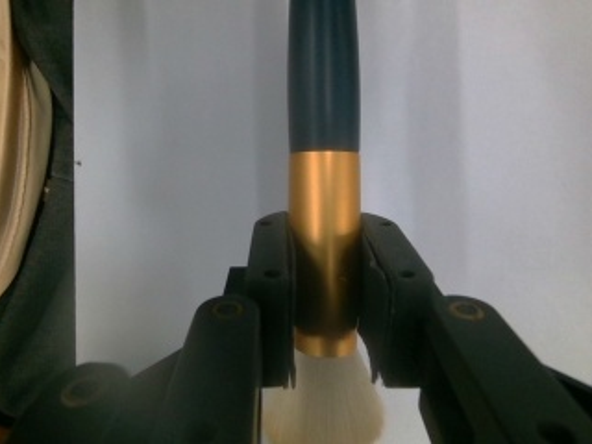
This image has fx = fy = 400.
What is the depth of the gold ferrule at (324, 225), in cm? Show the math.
Real span ≈ 4.0 cm
Edges: (324, 152), (324, 356)
Span in pixels = 356 − 152 = 204 px
Depth = focal length × real span ÷ span in pixels = 400 × 4.0 ÷ 204 = 7.8 cm
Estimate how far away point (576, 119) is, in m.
0.155
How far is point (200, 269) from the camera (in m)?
0.171
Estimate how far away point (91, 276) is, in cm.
17.6
